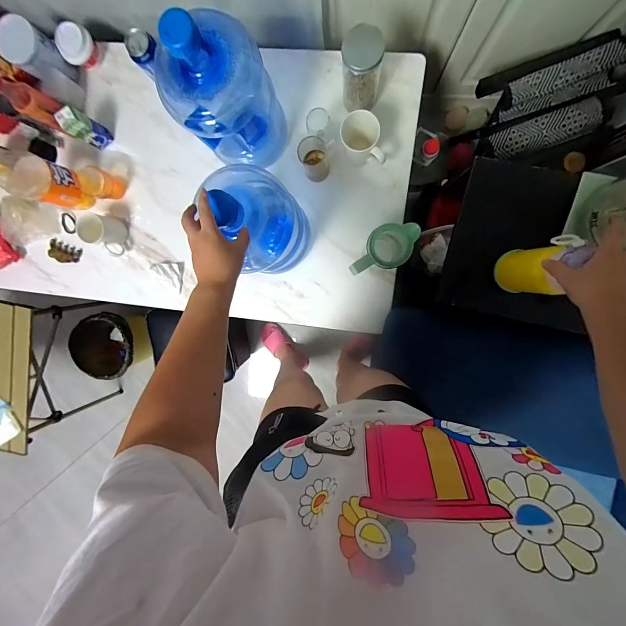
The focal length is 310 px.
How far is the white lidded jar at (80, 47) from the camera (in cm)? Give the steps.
Edges: (61, 22), (90, 68)
True size ≈ 13.5 cm
Apparent size = √((90 - 61)² + (68 - 22)²) = 54 px
Distance from the camera = focal length · true size / apparent size = 310 · 13.5 / 54 = 77.5 cm
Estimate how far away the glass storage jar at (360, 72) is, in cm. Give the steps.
Edges: (363, 22), (362, 109)
True size ≈ 19.1 cm
Apparent size = √((363 - 362)² + (109 - 22)²) = 87 px
Distance from the camera = focal length · true size / apparent size = 310 · 19.1 / 87 = 68.1 cm
